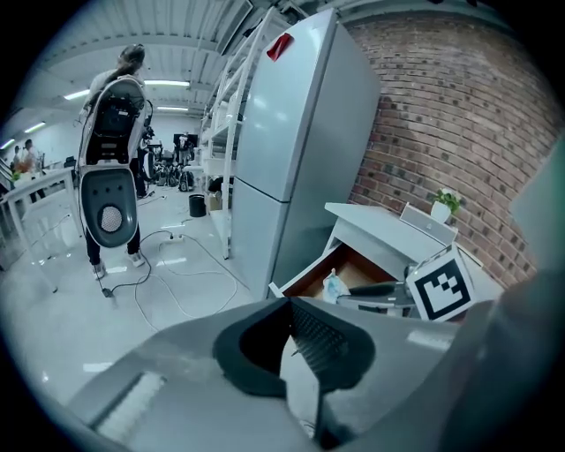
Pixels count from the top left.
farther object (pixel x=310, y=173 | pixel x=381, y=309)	pixel x=310, y=173
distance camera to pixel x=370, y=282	15.7 in
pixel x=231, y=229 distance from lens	36.2 in
